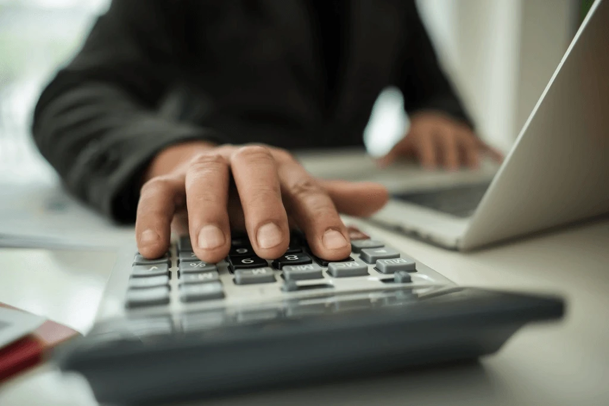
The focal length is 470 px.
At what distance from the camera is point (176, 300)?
215 mm

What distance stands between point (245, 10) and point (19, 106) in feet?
4.72

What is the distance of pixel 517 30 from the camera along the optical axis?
1.45m

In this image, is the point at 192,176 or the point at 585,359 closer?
the point at 585,359

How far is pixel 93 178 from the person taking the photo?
1.63 ft

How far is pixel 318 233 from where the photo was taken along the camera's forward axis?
0.97 feet

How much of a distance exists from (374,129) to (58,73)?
1460 mm

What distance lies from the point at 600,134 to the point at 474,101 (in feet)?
4.90

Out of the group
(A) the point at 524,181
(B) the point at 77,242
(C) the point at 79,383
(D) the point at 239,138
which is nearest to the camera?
(C) the point at 79,383

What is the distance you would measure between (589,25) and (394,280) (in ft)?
0.59

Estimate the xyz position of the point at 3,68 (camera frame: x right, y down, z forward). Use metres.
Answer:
(-1.17, -0.52, 1.82)

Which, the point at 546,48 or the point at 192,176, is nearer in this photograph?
the point at 192,176

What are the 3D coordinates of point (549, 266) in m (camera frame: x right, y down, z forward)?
(0.18, 0.05, 0.34)

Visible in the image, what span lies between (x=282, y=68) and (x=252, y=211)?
636mm

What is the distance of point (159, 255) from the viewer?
292 mm

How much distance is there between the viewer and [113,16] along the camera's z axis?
2.43ft

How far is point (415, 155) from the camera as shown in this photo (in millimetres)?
887

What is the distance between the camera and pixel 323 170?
2.39 ft

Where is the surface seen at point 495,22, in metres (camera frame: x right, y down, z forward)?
(0.65, -0.61, 1.59)

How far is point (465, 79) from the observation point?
1.74 meters

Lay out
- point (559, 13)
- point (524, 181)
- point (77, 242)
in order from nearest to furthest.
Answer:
1. point (524, 181)
2. point (77, 242)
3. point (559, 13)

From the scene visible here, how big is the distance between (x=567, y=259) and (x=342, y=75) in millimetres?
675

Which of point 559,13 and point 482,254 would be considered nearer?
point 482,254
